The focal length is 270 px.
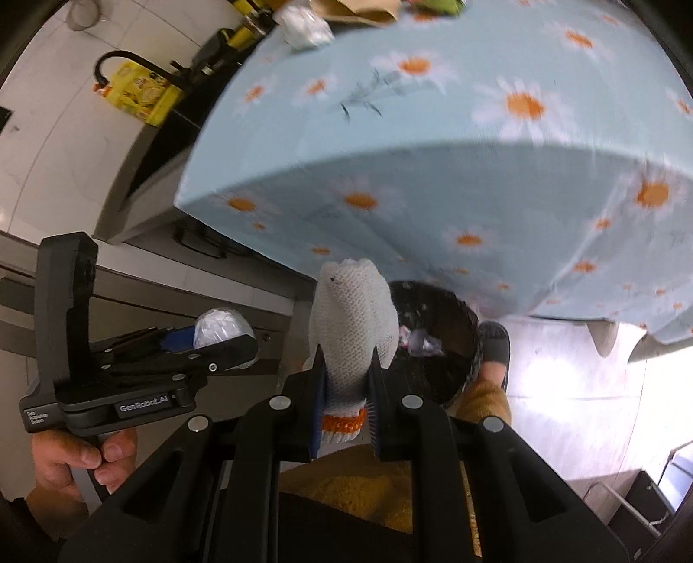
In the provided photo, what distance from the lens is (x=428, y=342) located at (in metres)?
0.523

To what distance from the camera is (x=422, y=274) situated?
341 millimetres

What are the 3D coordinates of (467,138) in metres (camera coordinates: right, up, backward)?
(0.056, 0.067, -0.097)

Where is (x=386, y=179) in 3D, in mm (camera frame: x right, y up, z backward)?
(25, 63, -145)

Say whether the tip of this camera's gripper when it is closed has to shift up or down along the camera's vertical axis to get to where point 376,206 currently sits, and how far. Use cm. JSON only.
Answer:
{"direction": "up", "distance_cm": 9.4}

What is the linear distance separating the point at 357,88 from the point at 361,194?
0.243 feet

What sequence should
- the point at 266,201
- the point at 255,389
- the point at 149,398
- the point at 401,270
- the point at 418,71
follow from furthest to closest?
the point at 255,389 > the point at 401,270 > the point at 266,201 > the point at 418,71 > the point at 149,398

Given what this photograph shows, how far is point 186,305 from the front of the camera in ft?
2.397

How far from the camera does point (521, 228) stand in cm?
15.5

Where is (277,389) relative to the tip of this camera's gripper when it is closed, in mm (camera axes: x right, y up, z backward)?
(-302, -434, -1009)

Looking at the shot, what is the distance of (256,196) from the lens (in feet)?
0.633

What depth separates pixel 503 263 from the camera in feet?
0.755

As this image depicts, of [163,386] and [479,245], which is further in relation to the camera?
[479,245]

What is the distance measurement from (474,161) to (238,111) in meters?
0.231

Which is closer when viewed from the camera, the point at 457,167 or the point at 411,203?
the point at 457,167

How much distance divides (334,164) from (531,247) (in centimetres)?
17.0

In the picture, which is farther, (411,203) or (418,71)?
(411,203)

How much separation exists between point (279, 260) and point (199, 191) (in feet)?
0.582

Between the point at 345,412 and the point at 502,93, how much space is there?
0.581 feet

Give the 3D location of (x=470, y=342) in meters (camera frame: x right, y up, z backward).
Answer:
(0.218, -0.094, -0.415)

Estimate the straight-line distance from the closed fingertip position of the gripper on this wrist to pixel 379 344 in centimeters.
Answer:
2.2

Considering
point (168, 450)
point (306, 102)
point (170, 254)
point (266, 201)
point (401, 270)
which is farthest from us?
point (170, 254)

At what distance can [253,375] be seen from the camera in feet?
3.323

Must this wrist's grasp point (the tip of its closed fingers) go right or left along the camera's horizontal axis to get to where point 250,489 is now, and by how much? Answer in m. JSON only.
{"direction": "left", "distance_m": 0.022}

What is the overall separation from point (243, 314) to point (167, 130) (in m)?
0.687

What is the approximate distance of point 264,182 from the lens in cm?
17.0

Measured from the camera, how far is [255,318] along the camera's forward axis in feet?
3.267
